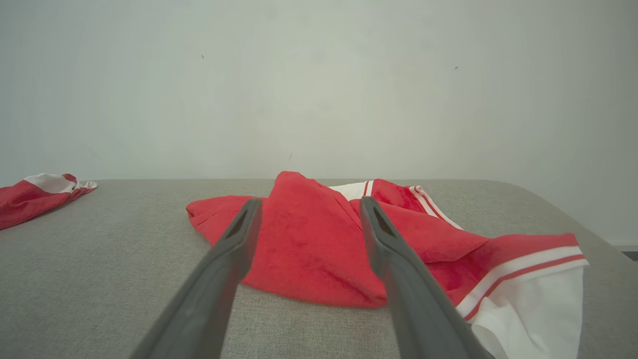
Tell me the distance between the surface at 465,162 and the surface at 575,285.
=> Roughly 50 centimetres in a straight line.
How far away from the viewer does the surface at 106,26 sit?
=> Maybe 55 centimetres.
The surface at 362,132 — depth?
=> Roughly 60 centimetres from the viewpoint.
Which of the surface at 465,162 or the surface at 564,310 is the shorter distance from the camera?
=> The surface at 564,310 is closer to the camera.
Which one is deeper in the image, the surface at 575,285 or the surface at 240,320?
=> The surface at 240,320, it's more distant.
Work out how far the surface at 330,226 is from the camera's viewpoint.
=> The camera is 25 centimetres from the surface at 330,226.
Let me check the distance from the surface at 330,226 to the surface at 564,310.
=> They're about 19 centimetres apart.
How far would I have to move to get from the surface at 362,132 to the surface at 106,26 in a straight line?
=> Around 66 centimetres, point to point.
